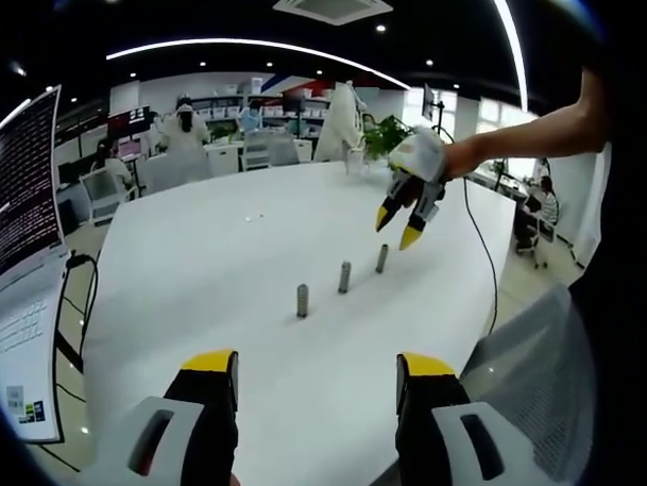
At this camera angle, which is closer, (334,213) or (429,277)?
(429,277)

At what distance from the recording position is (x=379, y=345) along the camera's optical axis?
10.96 inches

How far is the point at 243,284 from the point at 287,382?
0.20m

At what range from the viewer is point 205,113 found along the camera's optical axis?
4.17m

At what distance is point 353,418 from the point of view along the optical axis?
0.614ft

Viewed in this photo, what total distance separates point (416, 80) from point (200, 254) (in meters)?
6.49

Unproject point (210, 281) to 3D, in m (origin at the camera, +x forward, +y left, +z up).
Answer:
(0.366, 0.203, -0.067)

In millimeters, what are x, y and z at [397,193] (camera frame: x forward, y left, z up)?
(375, -131, 89)

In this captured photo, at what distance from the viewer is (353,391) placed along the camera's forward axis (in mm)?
217

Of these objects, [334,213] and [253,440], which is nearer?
[253,440]

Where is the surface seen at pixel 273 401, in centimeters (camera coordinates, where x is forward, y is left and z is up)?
(20.0, 5.5, -17.4)

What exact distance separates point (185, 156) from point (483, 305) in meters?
1.54

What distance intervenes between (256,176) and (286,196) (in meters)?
0.37

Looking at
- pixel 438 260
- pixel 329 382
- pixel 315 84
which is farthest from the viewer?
pixel 315 84

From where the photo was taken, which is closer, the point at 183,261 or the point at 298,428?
the point at 298,428

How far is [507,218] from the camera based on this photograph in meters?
0.86

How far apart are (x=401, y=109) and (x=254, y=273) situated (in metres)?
6.53

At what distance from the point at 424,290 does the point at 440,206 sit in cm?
59.6

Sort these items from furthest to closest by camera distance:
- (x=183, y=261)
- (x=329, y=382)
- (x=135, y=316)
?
(x=183, y=261), (x=135, y=316), (x=329, y=382)

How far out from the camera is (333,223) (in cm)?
60.0

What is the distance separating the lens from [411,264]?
0.46 m

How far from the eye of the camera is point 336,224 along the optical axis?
59.6 cm

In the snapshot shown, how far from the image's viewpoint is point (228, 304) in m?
0.32
